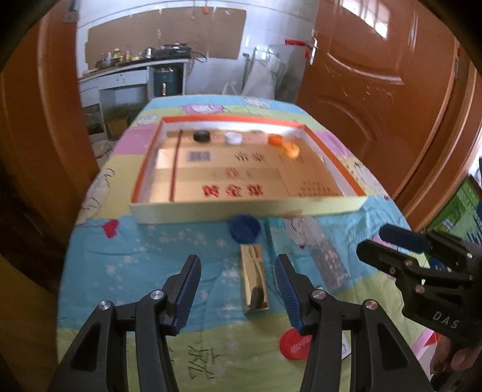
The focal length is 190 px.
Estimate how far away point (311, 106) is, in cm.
86.0
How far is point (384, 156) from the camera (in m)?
0.498
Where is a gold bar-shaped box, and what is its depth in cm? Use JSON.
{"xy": [255, 290], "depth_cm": 13.5}
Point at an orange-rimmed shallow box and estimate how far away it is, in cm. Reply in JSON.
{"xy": [188, 180], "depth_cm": 22.9}
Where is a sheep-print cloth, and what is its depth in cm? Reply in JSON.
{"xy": [117, 259], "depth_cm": 14.7}
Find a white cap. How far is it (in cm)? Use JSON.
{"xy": [233, 138], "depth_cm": 29.2}
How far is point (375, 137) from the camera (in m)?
0.520
